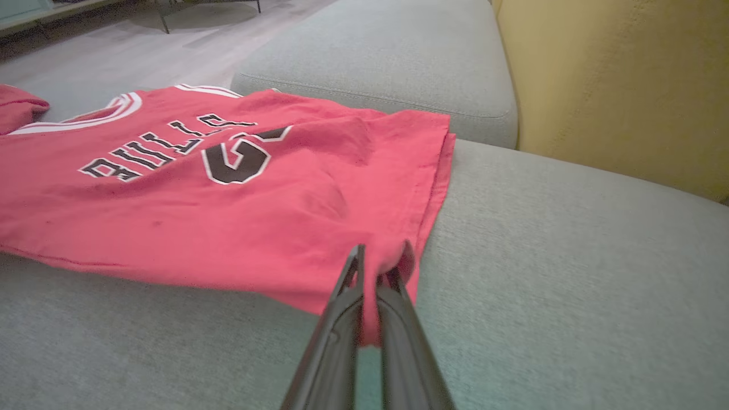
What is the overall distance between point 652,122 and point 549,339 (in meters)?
0.343

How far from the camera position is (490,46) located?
0.695 meters

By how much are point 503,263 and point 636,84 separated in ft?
0.919

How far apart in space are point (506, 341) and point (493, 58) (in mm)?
687

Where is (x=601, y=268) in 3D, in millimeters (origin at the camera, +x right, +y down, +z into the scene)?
(184, 32, 214)

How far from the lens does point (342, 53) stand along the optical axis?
1.790ft

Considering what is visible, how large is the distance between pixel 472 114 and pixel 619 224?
0.292m

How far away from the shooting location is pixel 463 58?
2.016ft

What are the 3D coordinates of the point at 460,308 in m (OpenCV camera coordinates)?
(0.063, 0.054, 0.185)

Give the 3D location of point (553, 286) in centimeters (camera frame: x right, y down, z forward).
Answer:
(13.5, 4.2, 20.0)

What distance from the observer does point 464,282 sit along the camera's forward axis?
198 mm

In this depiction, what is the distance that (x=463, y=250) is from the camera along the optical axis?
0.211 metres

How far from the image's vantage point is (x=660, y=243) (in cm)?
23.8

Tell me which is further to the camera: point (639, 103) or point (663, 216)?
point (639, 103)

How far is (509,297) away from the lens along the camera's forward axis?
0.632 ft

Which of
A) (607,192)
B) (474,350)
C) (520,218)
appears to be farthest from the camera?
(607,192)

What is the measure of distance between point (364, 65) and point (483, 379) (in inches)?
21.81

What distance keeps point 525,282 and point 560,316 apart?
30 millimetres

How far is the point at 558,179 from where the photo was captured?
267 mm

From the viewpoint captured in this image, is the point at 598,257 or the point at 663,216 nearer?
the point at 598,257

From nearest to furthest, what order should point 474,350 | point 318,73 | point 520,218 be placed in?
point 474,350
point 520,218
point 318,73

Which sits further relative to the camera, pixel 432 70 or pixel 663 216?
pixel 432 70

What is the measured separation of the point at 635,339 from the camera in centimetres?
17.5
